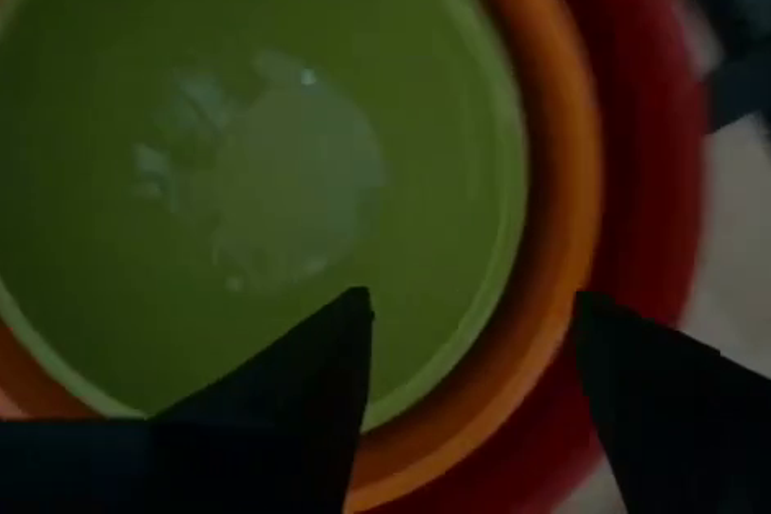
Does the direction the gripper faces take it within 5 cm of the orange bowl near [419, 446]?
No.
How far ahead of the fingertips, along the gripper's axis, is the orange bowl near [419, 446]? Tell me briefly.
The orange bowl near [419, 446] is 4.3 cm ahead.
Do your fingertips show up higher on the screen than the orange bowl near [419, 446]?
Yes.
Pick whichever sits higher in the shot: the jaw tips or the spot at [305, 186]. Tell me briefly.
In the shot, the spot at [305, 186] appears higher than the jaw tips.
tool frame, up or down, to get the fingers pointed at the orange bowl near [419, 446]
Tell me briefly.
It's down.
